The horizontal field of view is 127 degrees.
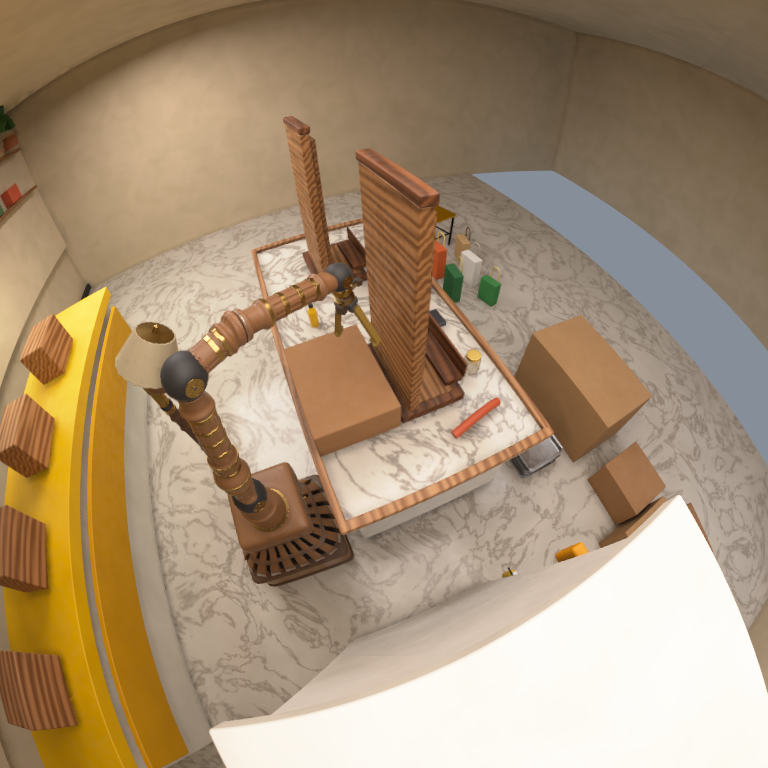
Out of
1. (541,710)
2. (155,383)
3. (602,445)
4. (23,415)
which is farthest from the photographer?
(602,445)

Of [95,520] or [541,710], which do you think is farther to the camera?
[95,520]

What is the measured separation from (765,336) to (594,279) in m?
3.260

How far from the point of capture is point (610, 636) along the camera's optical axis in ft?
1.161

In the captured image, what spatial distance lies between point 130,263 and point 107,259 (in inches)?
15.57

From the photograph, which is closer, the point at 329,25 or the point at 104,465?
the point at 104,465

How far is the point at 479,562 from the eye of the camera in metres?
1.915

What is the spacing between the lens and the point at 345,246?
7.737 feet

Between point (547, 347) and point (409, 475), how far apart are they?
1392 millimetres

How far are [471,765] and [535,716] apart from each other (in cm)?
11.8

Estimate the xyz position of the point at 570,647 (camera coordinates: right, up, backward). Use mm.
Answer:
(277, -391, -357)

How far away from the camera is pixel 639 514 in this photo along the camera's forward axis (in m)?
1.772

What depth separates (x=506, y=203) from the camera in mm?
4623

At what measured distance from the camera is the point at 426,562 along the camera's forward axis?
193.7 centimetres

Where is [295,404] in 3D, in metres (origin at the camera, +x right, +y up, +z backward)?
(-0.438, -0.102, -1.678)

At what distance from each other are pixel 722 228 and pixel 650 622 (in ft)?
19.597

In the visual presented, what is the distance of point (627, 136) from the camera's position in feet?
12.461

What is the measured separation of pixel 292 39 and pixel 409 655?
5.468m

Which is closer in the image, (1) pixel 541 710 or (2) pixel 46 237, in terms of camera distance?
(1) pixel 541 710

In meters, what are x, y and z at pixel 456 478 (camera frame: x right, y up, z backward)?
(0.312, -0.407, -1.434)

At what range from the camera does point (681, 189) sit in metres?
3.398

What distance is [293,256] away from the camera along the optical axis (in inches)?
98.03

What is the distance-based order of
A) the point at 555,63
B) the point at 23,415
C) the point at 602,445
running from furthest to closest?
the point at 555,63
the point at 602,445
the point at 23,415
